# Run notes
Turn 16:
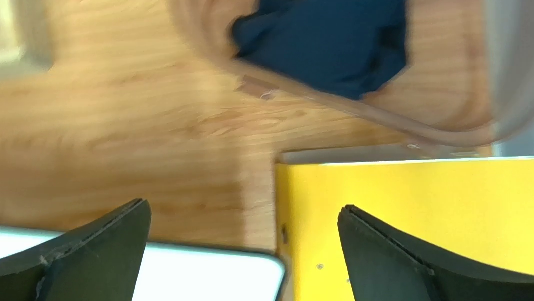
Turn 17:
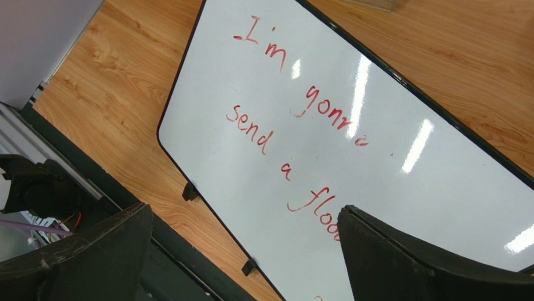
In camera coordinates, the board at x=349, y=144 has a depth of 12 in.
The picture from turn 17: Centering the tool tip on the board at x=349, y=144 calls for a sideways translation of 4 in right.
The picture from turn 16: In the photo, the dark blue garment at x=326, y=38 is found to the right of the gripper.
